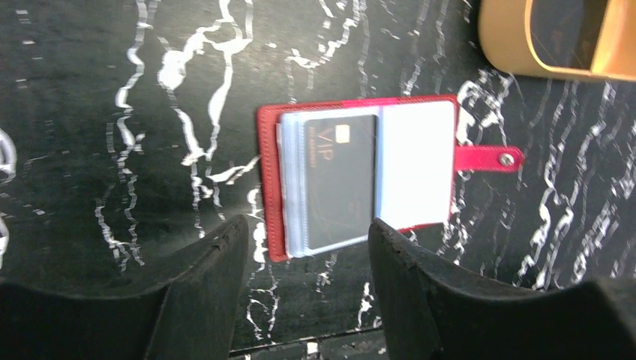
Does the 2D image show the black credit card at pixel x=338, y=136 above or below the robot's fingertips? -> above
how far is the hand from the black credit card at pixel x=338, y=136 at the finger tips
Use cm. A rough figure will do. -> around 7 centimetres
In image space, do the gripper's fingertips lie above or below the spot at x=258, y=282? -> above
